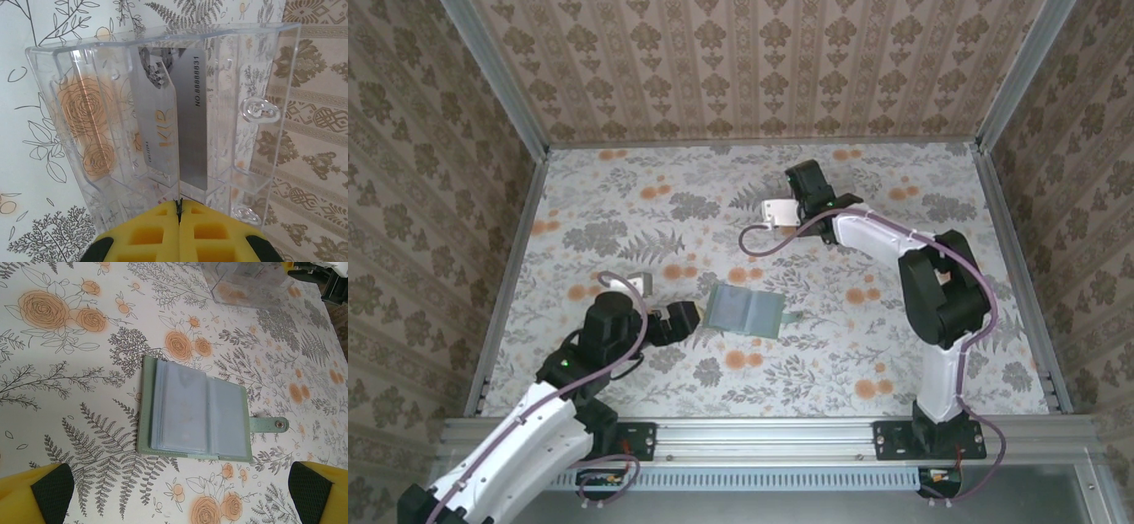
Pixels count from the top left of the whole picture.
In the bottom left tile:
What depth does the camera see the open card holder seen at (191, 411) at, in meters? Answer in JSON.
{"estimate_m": 0.246}
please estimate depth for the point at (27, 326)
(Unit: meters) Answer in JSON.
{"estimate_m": 0.189}
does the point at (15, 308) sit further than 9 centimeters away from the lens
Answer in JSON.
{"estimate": true}
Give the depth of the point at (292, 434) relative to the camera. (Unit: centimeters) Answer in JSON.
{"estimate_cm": 36.2}
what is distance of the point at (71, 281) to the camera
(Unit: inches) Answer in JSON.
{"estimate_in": 8.8}
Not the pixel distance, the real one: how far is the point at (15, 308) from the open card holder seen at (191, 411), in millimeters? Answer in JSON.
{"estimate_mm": 188}
